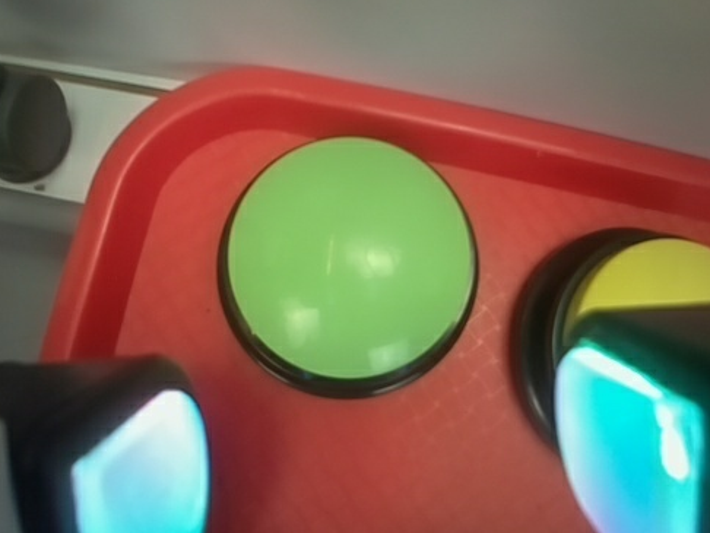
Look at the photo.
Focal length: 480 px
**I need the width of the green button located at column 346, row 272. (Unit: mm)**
73 millimetres, roughly.

